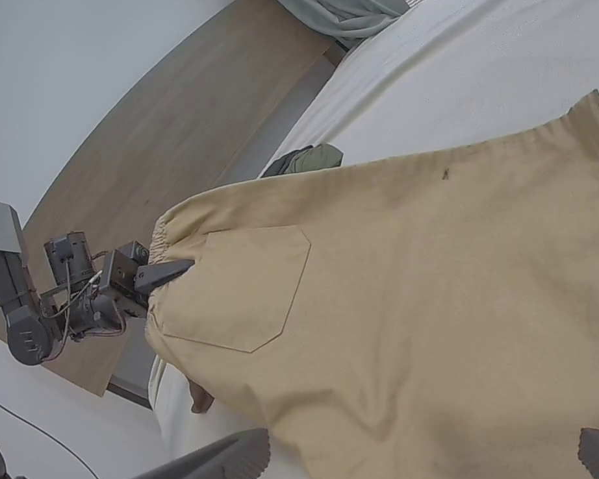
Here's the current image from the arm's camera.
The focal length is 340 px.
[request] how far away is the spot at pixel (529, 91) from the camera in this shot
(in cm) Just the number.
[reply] 24.1
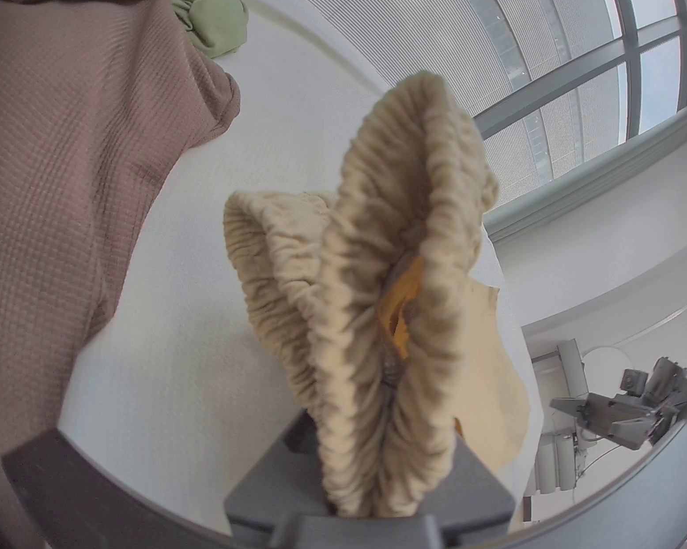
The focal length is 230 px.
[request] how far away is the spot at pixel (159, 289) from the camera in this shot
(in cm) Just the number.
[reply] 6.9
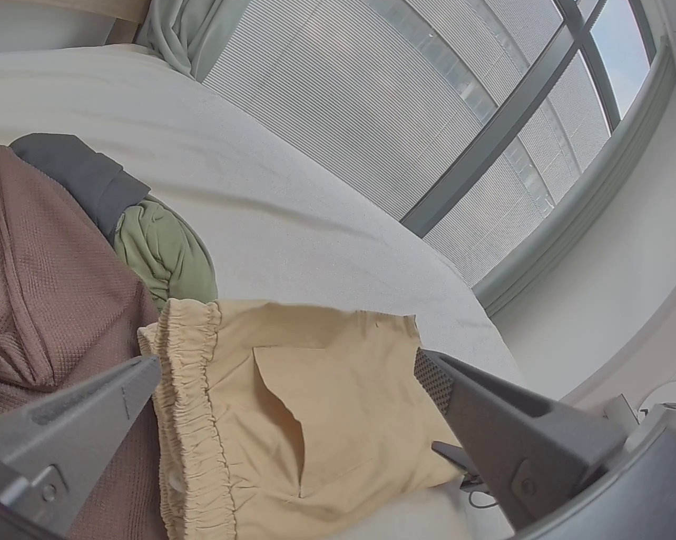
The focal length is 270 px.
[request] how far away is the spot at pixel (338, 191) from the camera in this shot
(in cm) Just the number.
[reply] 95.4
